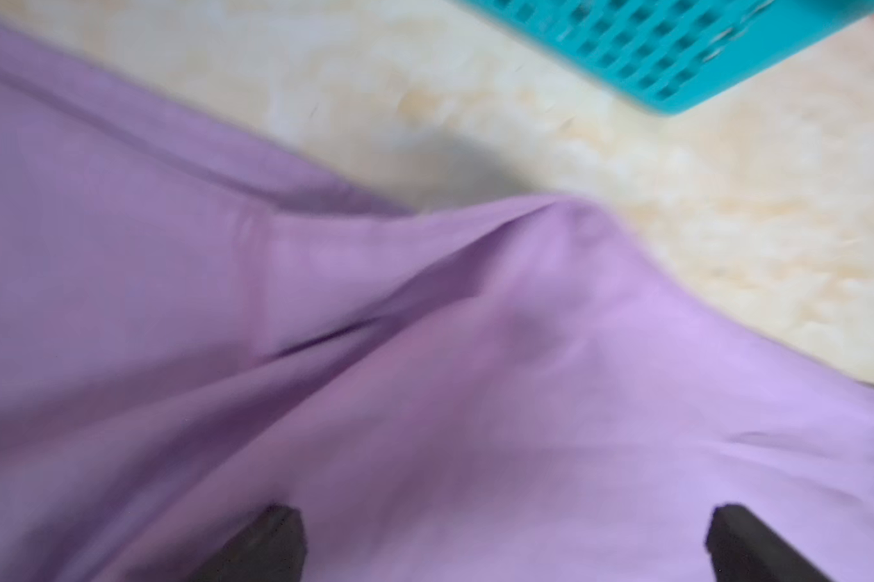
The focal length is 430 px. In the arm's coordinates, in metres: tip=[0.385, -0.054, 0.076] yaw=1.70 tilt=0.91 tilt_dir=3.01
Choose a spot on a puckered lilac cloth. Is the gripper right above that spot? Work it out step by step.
Puckered lilac cloth: at (180, 338)
Spot straight below the gripper: (450, 515)
Offset right in the image ≈ -0.085 m
Offset up in the image ≈ 0.046 m
Image right, in the arm's axes = (cos(yaw), sin(yaw)) = (cos(1.70), sin(1.70)) = (-0.129, 0.992)
Image up, in the arm's axes = (-sin(yaw), cos(yaw)) = (-0.992, -0.129)
Move = offset right × image right + offset up × image up = -0.085 × (-0.129, 0.992) + 0.046 × (-0.992, -0.129) = (-0.035, -0.090) m
Goal = tip + move = (0.385, -0.054) + (-0.035, -0.090) = (0.350, -0.144) m
Distance to move = √((-0.035)² + (-0.090)²) = 0.097 m
Lined up (within 0.02 m)? 0.097 ≥ 0.02, so no
